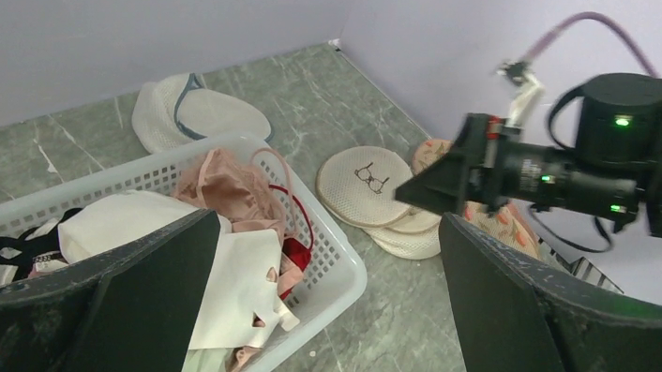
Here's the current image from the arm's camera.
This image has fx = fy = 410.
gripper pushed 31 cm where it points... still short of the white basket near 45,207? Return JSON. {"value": false}
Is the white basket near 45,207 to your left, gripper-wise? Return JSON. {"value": true}
